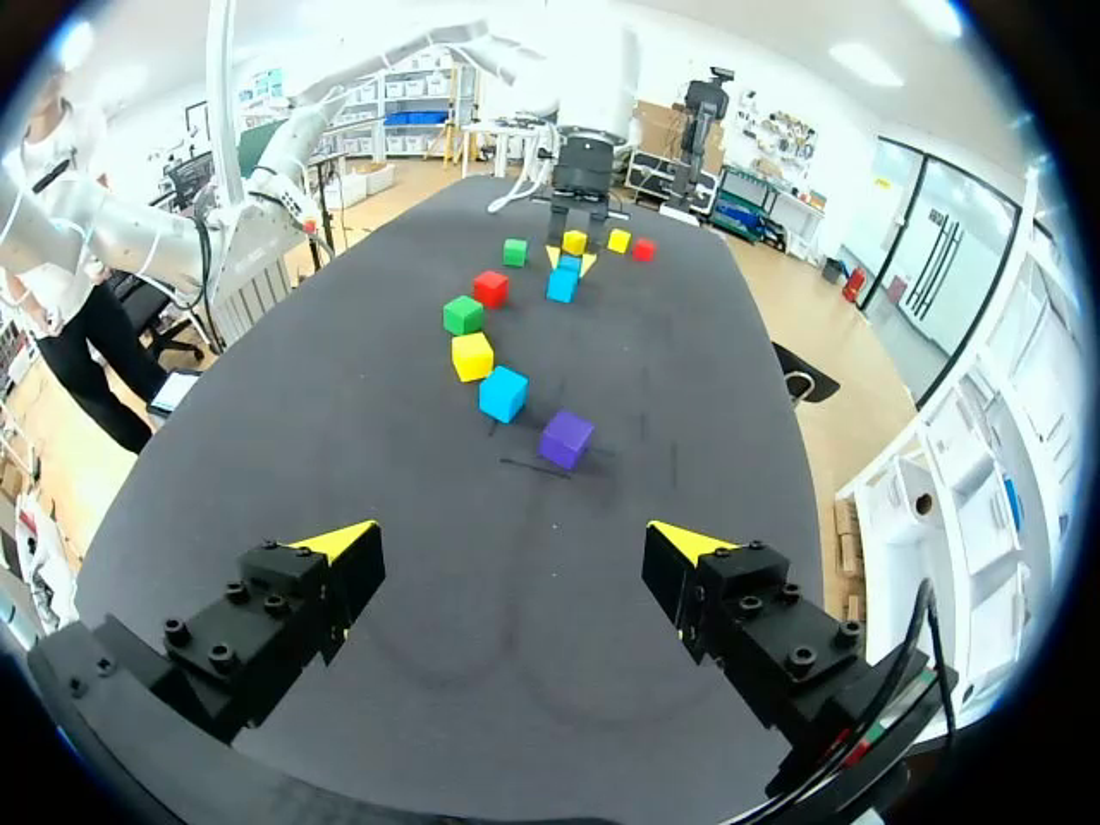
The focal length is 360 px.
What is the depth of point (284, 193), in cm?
54.2
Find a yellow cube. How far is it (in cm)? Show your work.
Position in the image: (471, 353)
Opposite edges: (469, 336), (476, 378)
Size in pixels = sqrt((476 - 469)^2 + (378 - 336)^2) = 43 px
Real size: about 3.9 cm
Depth = focal length * real size / size in pixels = 360 * 3.9 / 43 = 32.7 cm
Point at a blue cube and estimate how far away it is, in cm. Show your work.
Position in the image: (502, 396)
Opposite edges: (491, 416), (513, 372)
Size in pixels = sqrt((513 - 491)^2 + (416 - 372)^2) = 49 px
Real size: about 4.2 cm
Depth = focal length * real size / size in pixels = 360 * 4.2 / 49 = 30.9 cm
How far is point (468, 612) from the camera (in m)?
0.203
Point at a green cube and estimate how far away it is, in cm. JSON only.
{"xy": [464, 313], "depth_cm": 36.0}
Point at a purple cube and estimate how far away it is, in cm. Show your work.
Position in the image: (568, 433)
Opposite edges: (553, 460), (575, 416)
Size in pixels = sqrt((575 - 553)^2 + (460 - 416)^2) = 49 px
Real size: about 3.8 cm
Depth = focal length * real size / size in pixels = 360 * 3.8 / 49 = 27.9 cm
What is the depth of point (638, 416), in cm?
32.6
